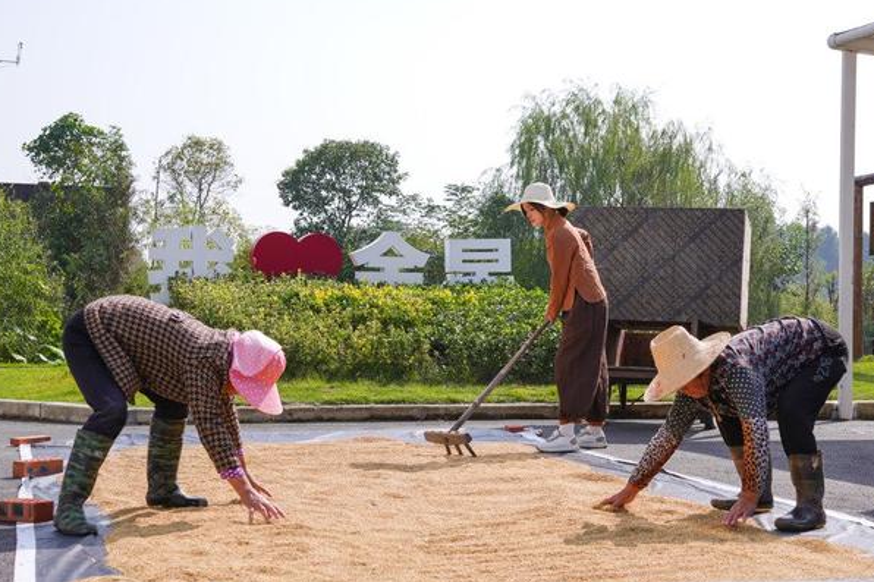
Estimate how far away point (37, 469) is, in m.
7.41
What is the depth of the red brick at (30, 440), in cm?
885.9
